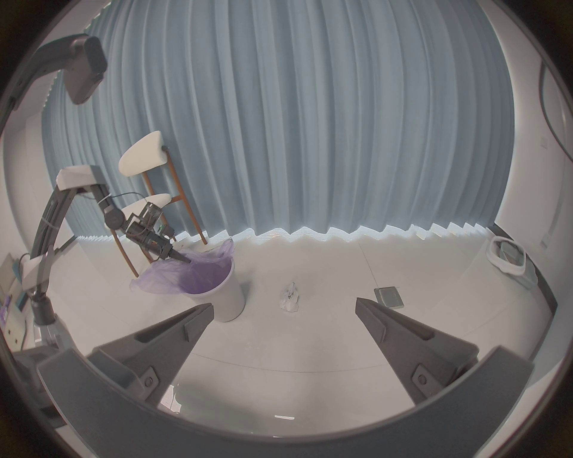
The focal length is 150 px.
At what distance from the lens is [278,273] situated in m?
0.759

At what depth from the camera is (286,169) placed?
0.815 m

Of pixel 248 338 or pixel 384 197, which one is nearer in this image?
pixel 248 338

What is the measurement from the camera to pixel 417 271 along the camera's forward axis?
0.698m

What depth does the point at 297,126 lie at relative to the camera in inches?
27.13

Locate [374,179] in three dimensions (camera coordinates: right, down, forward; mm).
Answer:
(513, -290, 804)

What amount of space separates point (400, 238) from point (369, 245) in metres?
0.301

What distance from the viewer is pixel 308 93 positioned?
57.8 cm

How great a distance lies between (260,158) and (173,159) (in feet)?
1.710

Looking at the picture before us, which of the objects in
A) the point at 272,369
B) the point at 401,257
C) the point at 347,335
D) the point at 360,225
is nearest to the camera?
the point at 272,369

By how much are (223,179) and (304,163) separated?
48.0cm

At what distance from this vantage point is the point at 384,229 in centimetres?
103.4

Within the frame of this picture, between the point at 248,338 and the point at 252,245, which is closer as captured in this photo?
the point at 248,338

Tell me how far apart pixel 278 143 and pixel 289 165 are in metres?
0.130

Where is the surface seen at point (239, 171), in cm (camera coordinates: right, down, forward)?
(-26.2, -32.4, 82.0)

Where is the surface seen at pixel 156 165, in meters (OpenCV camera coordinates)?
(-0.740, -0.362, 0.687)

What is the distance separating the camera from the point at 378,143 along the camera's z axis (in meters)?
0.686

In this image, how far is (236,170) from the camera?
81.9 cm

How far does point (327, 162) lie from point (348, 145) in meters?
0.142

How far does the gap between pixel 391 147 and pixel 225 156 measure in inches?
36.66

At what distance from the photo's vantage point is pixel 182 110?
60.5cm

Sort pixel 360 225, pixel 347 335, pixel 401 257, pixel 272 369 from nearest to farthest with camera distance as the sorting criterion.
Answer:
pixel 272 369 → pixel 347 335 → pixel 401 257 → pixel 360 225

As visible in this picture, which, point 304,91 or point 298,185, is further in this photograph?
point 298,185
